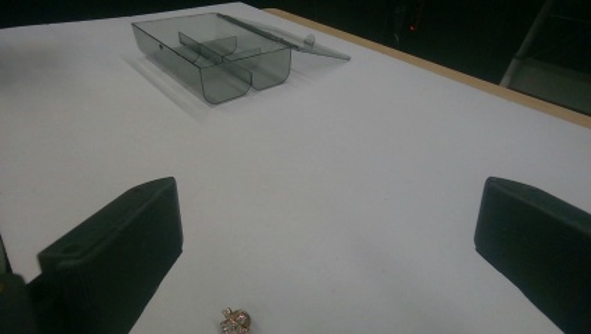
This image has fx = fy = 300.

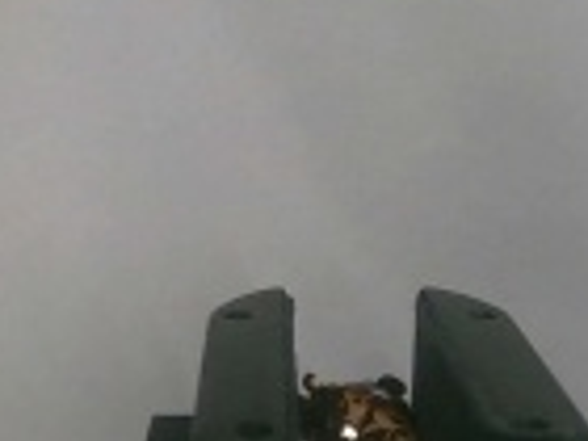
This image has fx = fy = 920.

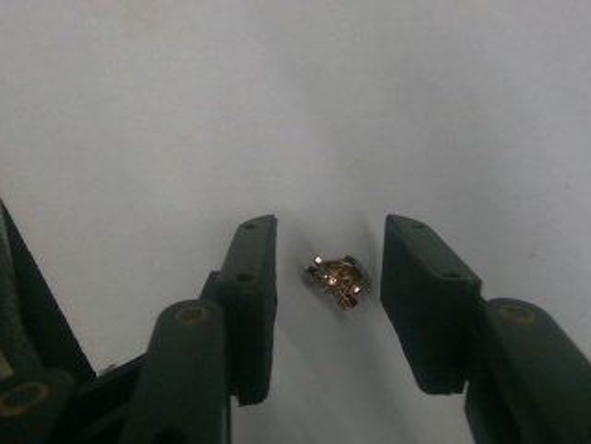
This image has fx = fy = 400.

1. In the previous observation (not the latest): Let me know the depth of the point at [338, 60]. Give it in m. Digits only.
0.142
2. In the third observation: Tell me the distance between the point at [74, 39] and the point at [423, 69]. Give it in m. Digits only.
0.101
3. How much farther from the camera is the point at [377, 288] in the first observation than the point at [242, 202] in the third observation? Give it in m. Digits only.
0.067
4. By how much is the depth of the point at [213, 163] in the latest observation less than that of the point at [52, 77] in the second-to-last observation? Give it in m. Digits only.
0.024
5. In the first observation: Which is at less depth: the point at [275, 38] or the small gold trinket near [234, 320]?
small gold trinket near [234, 320]
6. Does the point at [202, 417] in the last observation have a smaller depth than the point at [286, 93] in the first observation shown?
Yes.
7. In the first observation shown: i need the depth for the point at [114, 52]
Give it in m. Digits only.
0.435
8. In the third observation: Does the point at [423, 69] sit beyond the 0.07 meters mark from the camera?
Yes.
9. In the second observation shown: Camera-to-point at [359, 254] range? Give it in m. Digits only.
0.138
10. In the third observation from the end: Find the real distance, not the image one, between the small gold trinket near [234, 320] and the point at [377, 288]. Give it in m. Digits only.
0.085
